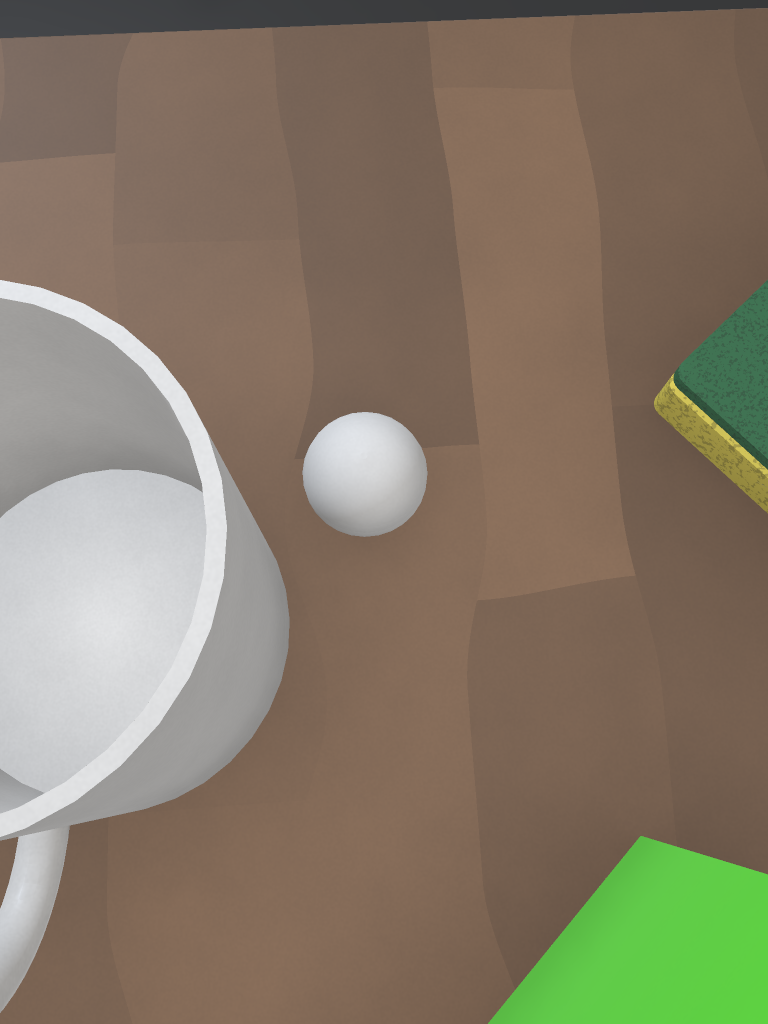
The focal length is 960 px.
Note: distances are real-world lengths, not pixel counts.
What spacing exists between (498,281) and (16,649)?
0.156 meters

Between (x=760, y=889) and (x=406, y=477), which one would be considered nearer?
(x=760, y=889)

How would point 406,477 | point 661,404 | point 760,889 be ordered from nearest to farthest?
point 760,889, point 406,477, point 661,404

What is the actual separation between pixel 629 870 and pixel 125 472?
152 mm

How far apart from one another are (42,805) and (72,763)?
0.322 feet

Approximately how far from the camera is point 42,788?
0.224 meters

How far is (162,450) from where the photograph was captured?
0.216 m

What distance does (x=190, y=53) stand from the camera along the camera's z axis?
0.913 ft

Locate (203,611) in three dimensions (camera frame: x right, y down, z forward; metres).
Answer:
(-0.026, 0.014, 0.139)

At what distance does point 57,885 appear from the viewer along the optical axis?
0.200m

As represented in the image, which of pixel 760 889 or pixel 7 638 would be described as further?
pixel 7 638

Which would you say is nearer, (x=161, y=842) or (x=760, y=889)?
(x=760, y=889)

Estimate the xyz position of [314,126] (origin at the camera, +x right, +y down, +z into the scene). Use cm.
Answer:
(-2.0, -10.9, 27.2)

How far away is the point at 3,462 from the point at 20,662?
4.9 cm

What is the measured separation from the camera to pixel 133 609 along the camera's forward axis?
0.768ft

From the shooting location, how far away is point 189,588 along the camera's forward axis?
0.235 m

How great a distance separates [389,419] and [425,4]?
1.079m

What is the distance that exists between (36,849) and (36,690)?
4.3cm

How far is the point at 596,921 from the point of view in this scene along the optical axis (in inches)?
8.06

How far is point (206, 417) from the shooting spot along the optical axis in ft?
0.822

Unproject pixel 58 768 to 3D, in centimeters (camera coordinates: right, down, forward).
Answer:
(-7.6, 6.0, 22.5)

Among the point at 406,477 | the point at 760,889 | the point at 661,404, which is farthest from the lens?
the point at 661,404

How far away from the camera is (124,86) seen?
0.275 meters
